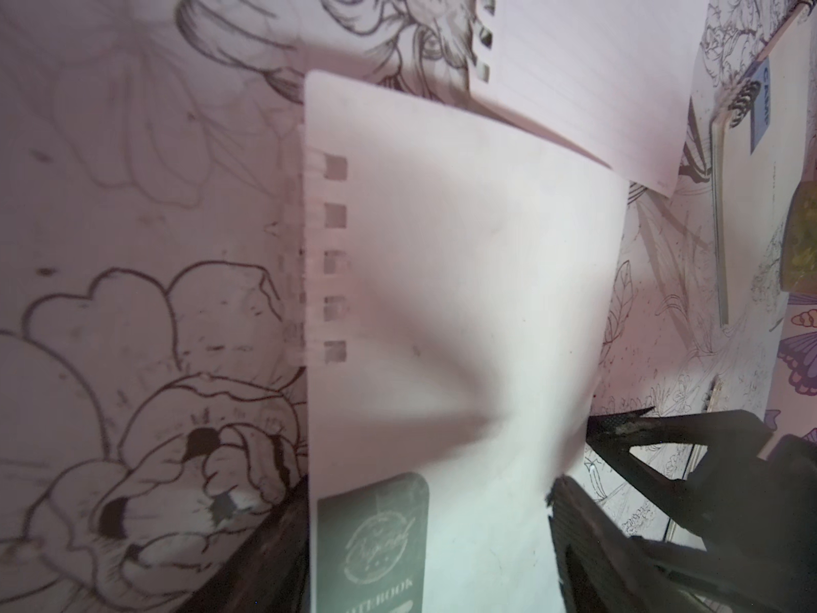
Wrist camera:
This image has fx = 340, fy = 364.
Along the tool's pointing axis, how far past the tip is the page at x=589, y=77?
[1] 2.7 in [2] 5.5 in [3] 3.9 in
[3]
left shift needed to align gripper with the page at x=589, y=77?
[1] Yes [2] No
[2]
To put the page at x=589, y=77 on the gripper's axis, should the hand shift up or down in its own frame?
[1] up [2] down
[1]
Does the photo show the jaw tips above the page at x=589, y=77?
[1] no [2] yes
[1]
